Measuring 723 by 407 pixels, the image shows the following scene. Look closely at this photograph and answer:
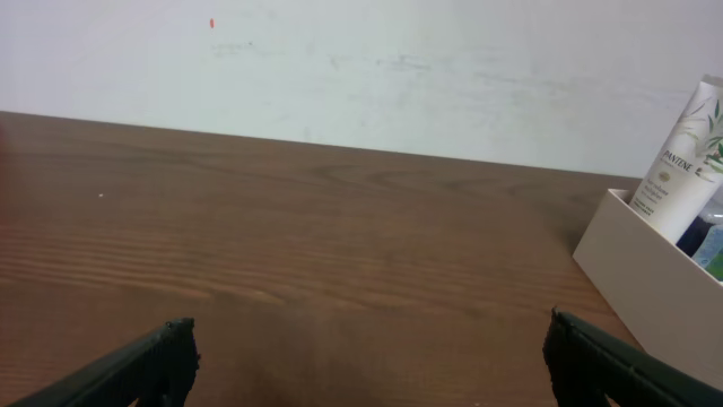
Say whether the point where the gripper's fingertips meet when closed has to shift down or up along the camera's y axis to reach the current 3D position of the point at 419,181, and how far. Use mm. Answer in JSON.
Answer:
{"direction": "up", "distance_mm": 68}

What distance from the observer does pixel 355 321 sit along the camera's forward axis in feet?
1.01

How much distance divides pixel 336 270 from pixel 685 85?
633mm

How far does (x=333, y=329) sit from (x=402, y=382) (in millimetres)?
68

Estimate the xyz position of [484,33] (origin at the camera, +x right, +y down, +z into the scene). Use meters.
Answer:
(0.174, -0.249, 0.531)

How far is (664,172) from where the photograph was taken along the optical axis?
32.5cm

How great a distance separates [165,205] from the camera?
41.9 centimetres

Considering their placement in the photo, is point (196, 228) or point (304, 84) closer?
point (196, 228)

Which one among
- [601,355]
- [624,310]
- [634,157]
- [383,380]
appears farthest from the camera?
[634,157]

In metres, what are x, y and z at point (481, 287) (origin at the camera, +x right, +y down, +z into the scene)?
(0.117, 0.082, 0.364)

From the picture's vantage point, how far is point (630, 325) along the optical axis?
0.33m

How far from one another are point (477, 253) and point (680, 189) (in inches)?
7.44

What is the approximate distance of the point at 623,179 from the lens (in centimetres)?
65.1

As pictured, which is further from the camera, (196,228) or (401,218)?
(401,218)

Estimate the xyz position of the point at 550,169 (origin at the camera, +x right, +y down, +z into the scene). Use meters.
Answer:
(0.332, -0.063, 0.650)

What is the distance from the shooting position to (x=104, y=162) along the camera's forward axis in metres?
0.48

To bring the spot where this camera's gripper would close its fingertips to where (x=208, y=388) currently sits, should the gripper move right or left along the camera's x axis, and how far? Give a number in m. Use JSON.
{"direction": "left", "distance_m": 0.104}

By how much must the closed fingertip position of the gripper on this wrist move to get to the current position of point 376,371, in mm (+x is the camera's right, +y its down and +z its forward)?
(10, 90, 177)

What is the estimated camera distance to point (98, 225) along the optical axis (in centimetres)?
37.4

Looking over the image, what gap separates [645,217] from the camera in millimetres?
339

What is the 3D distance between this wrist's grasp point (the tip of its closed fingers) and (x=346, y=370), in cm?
19.6

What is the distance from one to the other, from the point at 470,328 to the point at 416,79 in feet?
1.27

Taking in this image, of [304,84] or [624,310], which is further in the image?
[304,84]

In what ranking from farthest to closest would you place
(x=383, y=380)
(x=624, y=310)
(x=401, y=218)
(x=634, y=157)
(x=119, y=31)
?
(x=634, y=157) > (x=119, y=31) > (x=401, y=218) > (x=624, y=310) > (x=383, y=380)

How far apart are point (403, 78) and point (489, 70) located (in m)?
0.13

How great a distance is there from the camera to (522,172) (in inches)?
24.41

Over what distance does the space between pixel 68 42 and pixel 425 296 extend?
61.3 centimetres
